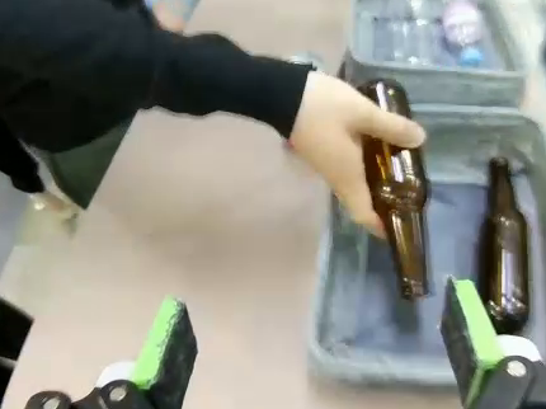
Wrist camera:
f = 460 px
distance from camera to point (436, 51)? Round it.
0.63 m
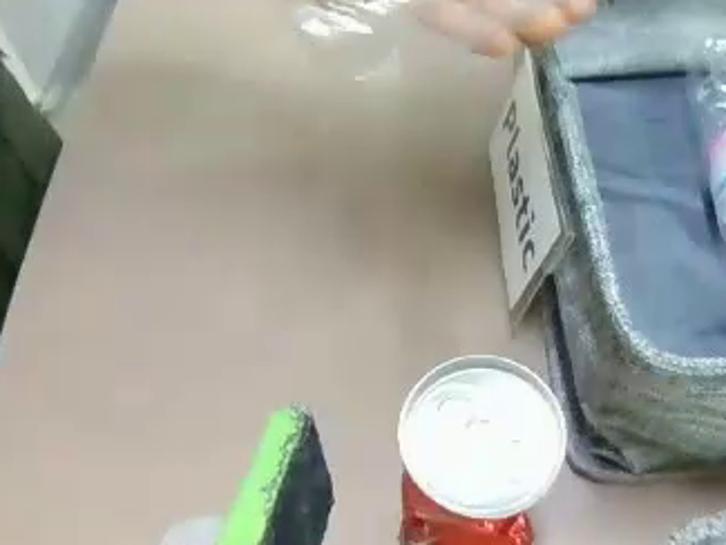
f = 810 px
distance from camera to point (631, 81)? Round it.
0.47 m
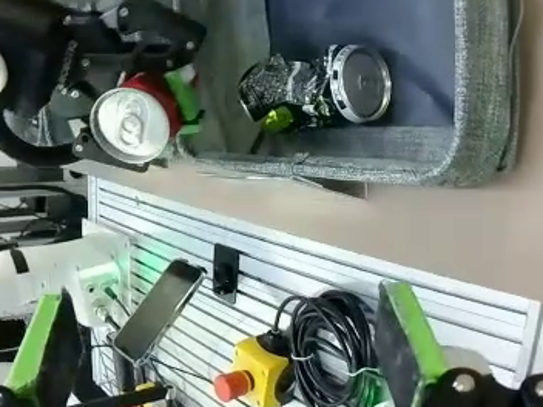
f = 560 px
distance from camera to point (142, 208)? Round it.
1.02 m
